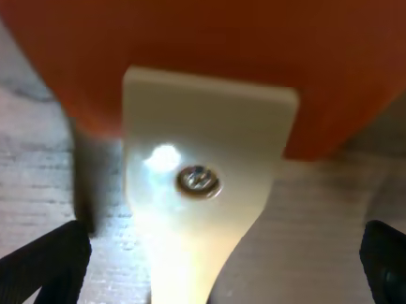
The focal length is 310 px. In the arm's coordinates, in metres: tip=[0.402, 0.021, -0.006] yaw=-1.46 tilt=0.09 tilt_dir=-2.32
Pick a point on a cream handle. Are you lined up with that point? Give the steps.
Cream handle: pixel (206, 182)
Where the gripper would land: (222, 245)
Gap right in the image ≈ -0.004 m
Gap up in the image ≈ 0.033 m
Image right, in the arm's axes = (cos(yaw), sin(yaw)) = (cos(-1.46), sin(-1.46)) = (0.111, -0.994)
Image up, in the arm's axes = (-sin(yaw), cos(yaw)) = (0.994, 0.111)
Move = gap right × image right + gap up × image up = -0.004 × (0.111, -0.994) + 0.033 × (0.994, 0.111) = (0.032, 0.008) m
Goal = tip + move = (0.402, 0.021) + (0.032, 0.008) = (0.434, 0.029) m
Length of the move = √(0.032² + 0.008²) = 0.033 m
Lined up (within 0.02 m)? 0.033 ≥ 0.02, so no
